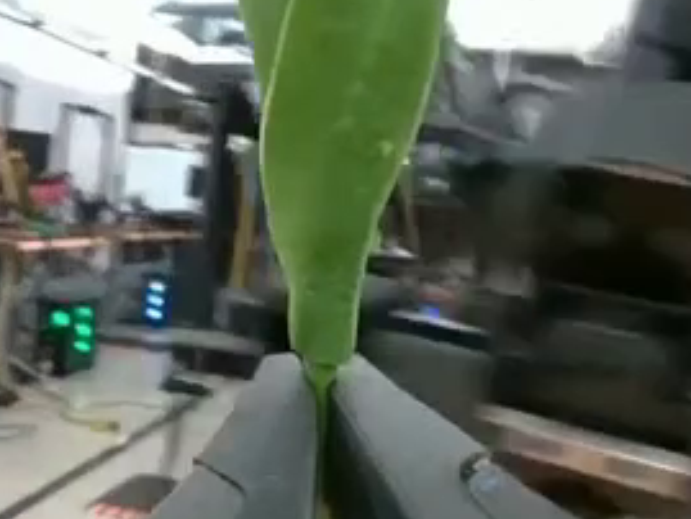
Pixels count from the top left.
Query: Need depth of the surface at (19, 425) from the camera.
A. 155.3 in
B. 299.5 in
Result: A
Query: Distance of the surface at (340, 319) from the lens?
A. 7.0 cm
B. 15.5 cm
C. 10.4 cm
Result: C
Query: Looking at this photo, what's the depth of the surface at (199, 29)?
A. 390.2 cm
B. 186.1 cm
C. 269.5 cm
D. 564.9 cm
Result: D
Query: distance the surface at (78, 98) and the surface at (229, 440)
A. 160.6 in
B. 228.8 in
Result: B
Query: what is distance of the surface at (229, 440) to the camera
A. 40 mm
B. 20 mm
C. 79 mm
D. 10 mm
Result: C
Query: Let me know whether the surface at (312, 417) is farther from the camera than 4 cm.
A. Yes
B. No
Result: A
